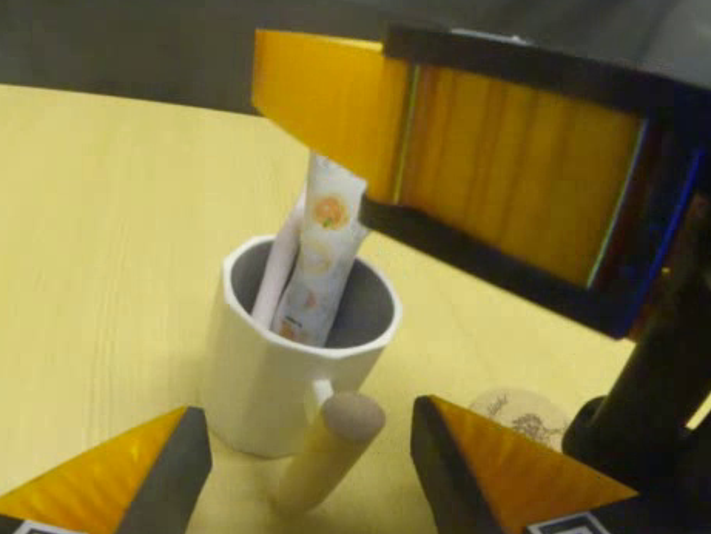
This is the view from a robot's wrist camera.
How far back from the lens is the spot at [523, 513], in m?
The spot at [523, 513] sits about 0.091 m away.
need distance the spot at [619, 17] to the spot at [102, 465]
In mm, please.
I get 804 mm.
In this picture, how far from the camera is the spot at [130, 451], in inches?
4.5 in, roughly.
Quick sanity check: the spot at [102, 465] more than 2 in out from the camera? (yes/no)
Yes.
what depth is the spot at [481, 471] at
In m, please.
0.110 m or so.
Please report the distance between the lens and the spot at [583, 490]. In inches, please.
About 3.8 in from the camera.
